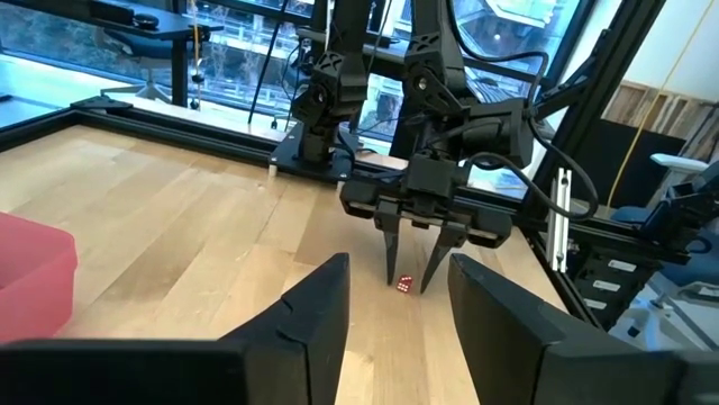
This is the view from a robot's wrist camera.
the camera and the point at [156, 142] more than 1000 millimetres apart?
no
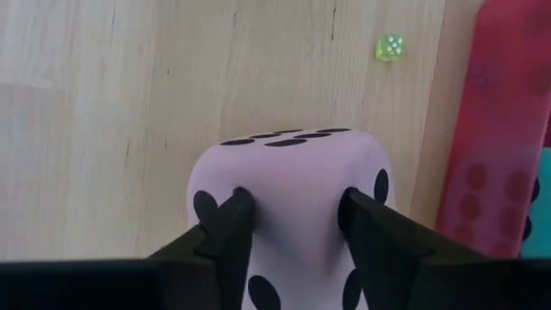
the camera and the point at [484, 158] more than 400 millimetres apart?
no
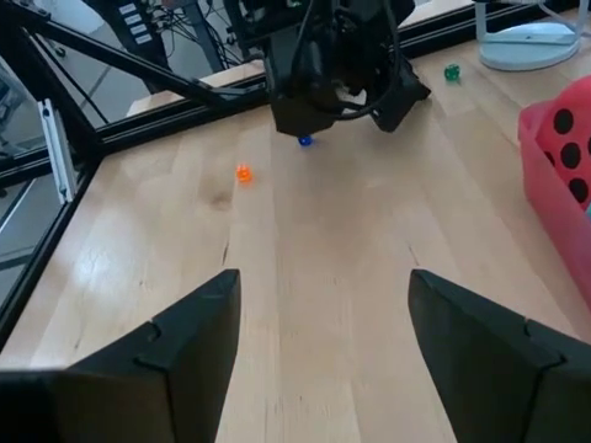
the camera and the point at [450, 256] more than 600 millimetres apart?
no
